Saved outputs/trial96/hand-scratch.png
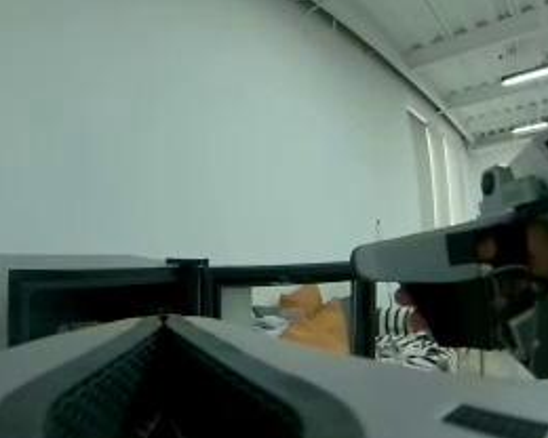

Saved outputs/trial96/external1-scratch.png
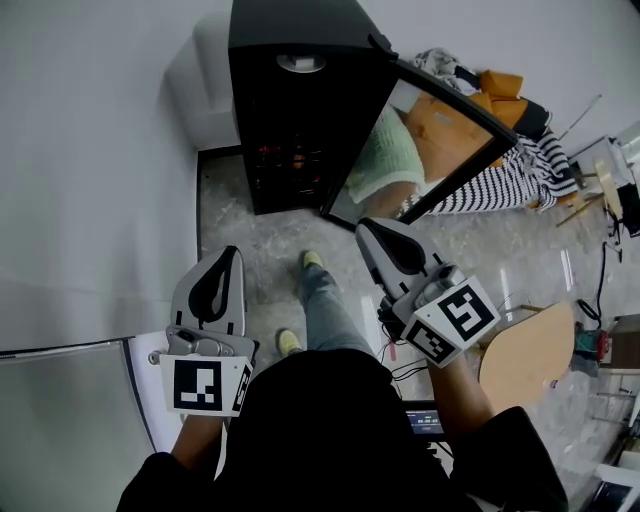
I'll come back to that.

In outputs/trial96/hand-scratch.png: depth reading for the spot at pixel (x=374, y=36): 286 cm.
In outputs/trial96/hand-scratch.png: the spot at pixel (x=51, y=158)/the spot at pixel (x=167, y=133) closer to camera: The spot at pixel (x=51, y=158).
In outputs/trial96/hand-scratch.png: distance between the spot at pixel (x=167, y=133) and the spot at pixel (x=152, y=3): 65 cm.
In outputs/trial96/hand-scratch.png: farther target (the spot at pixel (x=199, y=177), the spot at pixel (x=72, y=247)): The spot at pixel (x=199, y=177).
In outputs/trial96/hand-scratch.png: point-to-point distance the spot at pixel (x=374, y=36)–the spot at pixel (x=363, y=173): 140 cm.
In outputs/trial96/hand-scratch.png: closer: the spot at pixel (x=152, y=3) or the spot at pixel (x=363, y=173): The spot at pixel (x=152, y=3).
